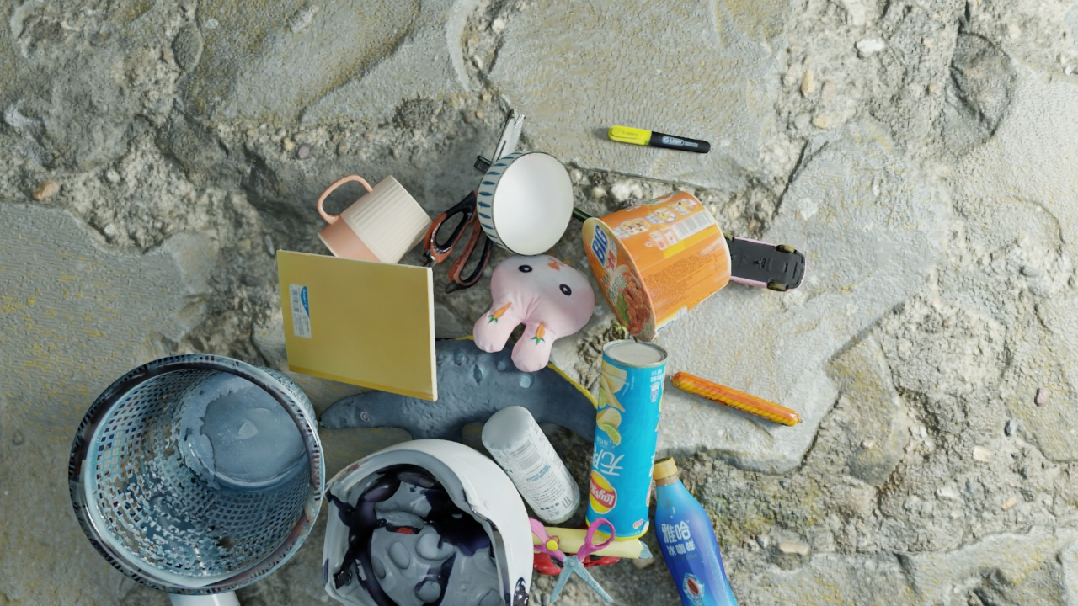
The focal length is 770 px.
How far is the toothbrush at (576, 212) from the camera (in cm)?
91.7
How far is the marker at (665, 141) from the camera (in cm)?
92.0
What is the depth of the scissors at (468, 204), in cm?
88.2
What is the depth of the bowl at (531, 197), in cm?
87.1
